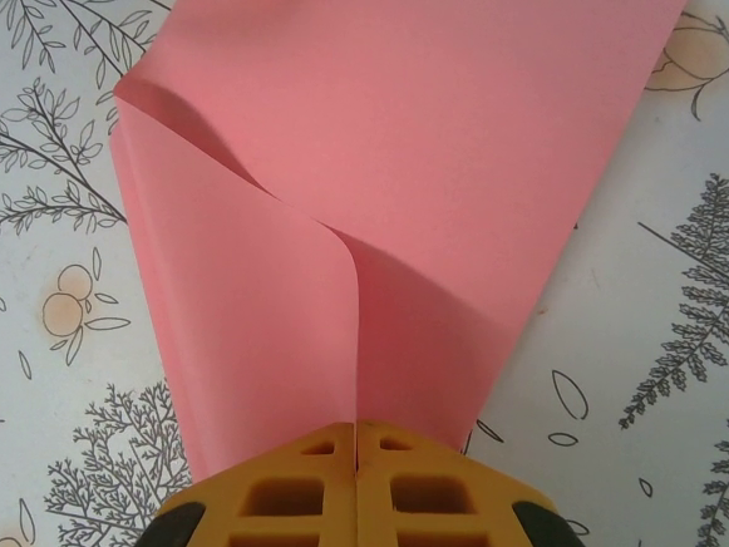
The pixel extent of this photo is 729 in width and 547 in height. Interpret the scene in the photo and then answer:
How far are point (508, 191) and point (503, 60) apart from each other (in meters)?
0.026

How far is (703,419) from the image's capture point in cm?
8.9

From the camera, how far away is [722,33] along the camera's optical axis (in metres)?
0.094

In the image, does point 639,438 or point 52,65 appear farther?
point 52,65

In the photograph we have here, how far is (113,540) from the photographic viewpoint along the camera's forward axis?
102 millimetres

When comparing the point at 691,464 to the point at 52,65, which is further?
the point at 52,65

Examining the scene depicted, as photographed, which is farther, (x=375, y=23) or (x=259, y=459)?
(x=375, y=23)

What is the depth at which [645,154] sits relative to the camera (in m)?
0.094

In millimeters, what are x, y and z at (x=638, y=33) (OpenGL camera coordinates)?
(52, 46, -94)

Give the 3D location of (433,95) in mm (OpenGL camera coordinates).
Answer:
(14, 35, -97)

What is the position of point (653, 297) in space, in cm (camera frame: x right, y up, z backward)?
(5.3, -0.5, -9.2)

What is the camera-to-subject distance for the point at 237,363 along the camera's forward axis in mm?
96

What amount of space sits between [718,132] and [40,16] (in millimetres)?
150

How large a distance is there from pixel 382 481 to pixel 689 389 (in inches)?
2.36

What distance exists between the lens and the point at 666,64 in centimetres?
9.5

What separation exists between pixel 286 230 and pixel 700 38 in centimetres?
8.8

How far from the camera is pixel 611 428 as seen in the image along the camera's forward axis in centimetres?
9.1

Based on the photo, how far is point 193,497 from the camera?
66 millimetres

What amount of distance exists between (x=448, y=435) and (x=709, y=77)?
84 millimetres

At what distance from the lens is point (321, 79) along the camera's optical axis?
0.101 metres
